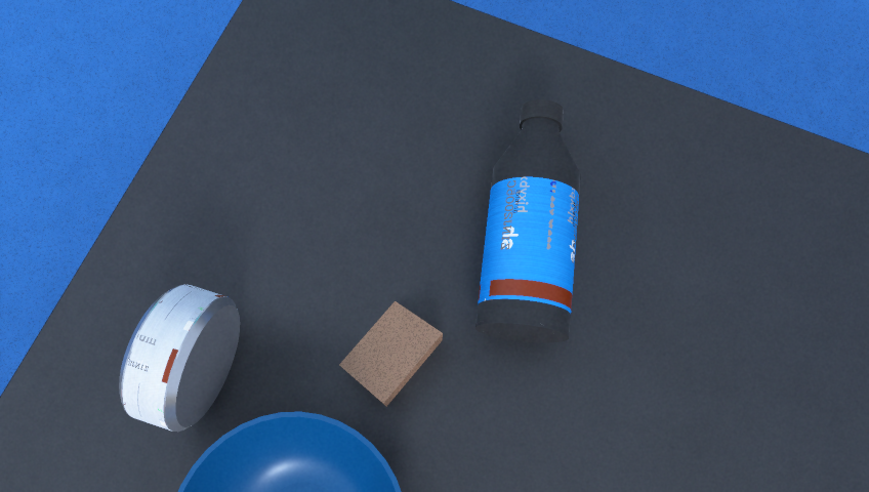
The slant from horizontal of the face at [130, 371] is 23 deg.
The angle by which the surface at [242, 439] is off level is 70 deg.
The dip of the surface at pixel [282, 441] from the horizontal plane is 53 deg.
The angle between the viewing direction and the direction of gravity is 17 deg.
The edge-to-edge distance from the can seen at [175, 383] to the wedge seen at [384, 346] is 6.9 centimetres.
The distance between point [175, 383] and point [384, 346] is 13.3 centimetres.
